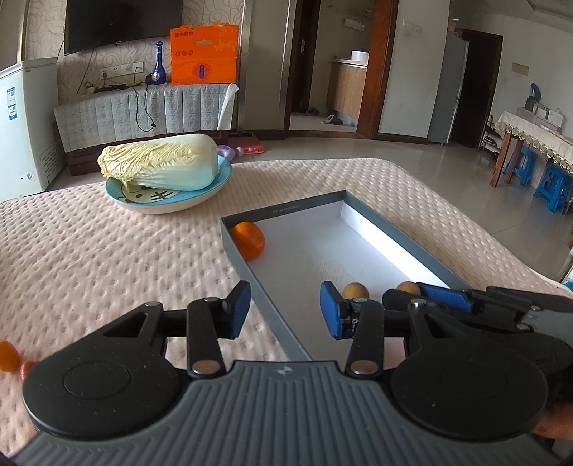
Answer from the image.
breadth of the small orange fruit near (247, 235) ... 3.0 cm.
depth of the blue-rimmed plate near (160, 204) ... 29.9 cm.
